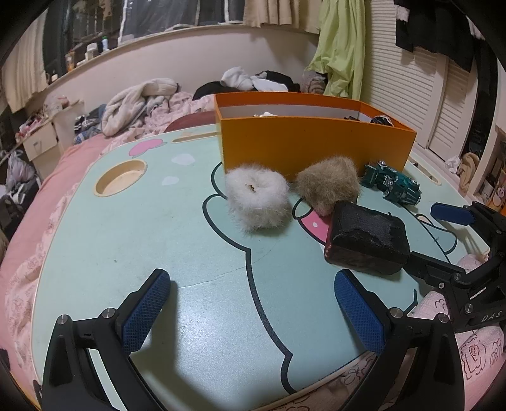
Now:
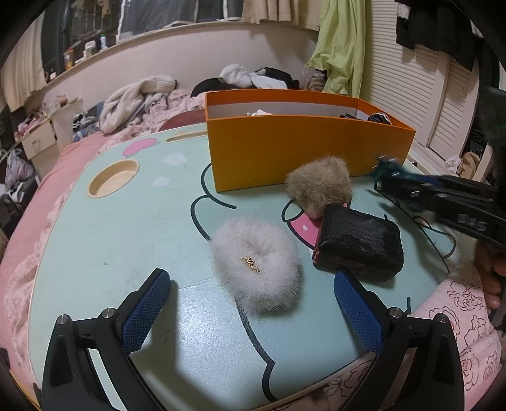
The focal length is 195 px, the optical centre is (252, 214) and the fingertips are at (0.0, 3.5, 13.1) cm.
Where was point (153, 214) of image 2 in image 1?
[164, 212]
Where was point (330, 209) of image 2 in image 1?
[339, 205]
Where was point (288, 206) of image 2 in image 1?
[298, 204]
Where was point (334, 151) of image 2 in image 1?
[341, 151]
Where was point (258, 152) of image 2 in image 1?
[268, 152]
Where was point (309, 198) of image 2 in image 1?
[319, 196]
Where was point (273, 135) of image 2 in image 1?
[282, 136]
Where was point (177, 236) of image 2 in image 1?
[190, 233]
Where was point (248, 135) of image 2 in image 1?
[259, 136]
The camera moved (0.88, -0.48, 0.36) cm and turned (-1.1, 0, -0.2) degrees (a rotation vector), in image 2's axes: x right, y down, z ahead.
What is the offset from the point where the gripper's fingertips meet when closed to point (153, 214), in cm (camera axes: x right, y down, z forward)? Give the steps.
Match in image 1: (164, 212)
Lens distortion: too large to triangulate
Estimated depth ≈ 15.1 cm
Right of the camera ≈ -8.5 cm
Down from the camera ≈ -0.1 cm
Offset = (right, down, depth) - fingertips = (-8.5, -0.1, 15.1) - (0.0, 3.5, 13.1) = (-8.5, -3.6, 2.0) cm
If I closed now, would that point be between the fingertips? no
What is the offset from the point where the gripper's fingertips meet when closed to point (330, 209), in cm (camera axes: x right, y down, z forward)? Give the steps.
Match in image 1: (339, 205)
Lens distortion: small
With the camera's turn undone = (339, 205) rotated by (1.1, 0, 0.2) degrees = (339, 202)
Shift in x = 339 - 330 = 9 px, too small to triangulate
Estimated depth ≈ 11.7 cm
Right of the camera ≈ 4.9 cm
Down from the camera ≈ -0.3 cm
Offset = (right, down, depth) - fingertips = (4.9, -0.3, 11.7) - (0.0, 3.5, 13.1) = (4.9, -3.8, -1.4) cm
If I closed now, would that point be between the fingertips? no
